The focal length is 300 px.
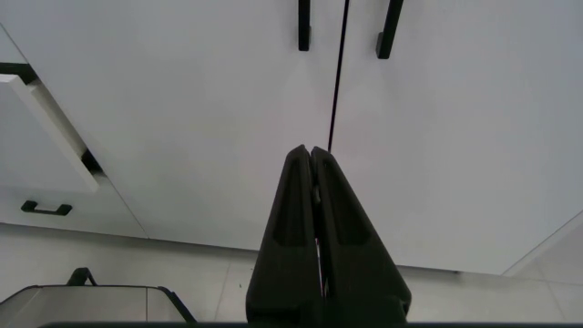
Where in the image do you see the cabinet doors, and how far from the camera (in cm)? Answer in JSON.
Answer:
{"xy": [437, 137], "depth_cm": 36.7}

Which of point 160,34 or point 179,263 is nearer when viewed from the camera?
point 160,34

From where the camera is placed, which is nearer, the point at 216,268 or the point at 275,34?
the point at 275,34

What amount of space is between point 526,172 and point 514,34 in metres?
0.221

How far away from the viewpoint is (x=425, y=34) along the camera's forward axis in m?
0.273

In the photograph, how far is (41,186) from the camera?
55.4 centimetres

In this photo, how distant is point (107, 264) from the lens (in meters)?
0.728

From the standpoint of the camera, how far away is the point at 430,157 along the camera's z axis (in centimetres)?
39.5

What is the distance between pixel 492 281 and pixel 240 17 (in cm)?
80.8

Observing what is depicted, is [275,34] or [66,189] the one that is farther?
[66,189]

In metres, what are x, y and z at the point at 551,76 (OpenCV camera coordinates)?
(0.260, -0.087, 0.294)

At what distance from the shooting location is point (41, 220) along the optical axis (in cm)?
68.8

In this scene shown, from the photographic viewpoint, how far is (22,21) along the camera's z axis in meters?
0.302

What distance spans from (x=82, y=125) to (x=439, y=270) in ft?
2.618

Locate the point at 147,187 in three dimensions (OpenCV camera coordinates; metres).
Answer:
(-0.256, 0.042, 0.527)

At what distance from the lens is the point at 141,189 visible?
0.534 m

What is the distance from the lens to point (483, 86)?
30.8 cm

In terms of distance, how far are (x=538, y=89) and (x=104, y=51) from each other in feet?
1.517
